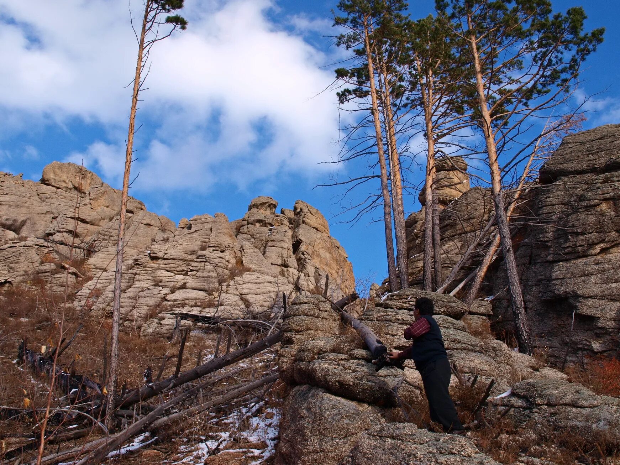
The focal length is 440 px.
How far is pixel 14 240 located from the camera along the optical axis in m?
27.9

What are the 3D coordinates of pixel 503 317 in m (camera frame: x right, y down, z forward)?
(6.08, 2.66, 13.98)

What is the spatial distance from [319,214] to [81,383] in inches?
1045

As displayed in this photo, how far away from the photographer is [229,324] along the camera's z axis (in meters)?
17.1

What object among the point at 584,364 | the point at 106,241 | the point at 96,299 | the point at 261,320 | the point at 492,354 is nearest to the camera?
the point at 492,354

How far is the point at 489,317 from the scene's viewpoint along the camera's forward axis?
1420 centimetres

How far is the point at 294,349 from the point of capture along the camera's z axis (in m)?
8.30

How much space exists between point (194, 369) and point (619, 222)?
12288mm

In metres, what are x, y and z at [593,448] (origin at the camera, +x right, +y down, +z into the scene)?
(3.26, 2.49, 5.11)

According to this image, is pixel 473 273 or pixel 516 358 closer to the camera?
pixel 516 358

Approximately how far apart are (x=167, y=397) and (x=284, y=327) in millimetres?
3603

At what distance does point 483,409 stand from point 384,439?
2126mm

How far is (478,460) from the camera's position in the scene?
413 centimetres

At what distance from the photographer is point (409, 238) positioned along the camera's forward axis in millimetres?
22078

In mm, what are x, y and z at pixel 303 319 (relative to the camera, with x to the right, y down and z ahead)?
(-125, 1741, 8875)

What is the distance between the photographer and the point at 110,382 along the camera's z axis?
879 centimetres

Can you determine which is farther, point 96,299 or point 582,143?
point 96,299

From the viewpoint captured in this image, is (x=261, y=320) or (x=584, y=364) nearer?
(x=584, y=364)

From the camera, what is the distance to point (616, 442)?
5.02 m

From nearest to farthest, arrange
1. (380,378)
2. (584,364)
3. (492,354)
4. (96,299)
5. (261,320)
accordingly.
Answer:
1. (380,378)
2. (492,354)
3. (584,364)
4. (261,320)
5. (96,299)

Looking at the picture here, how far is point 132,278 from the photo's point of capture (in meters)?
22.8

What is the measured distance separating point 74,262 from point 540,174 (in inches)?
954

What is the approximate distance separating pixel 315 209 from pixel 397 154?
17.0m
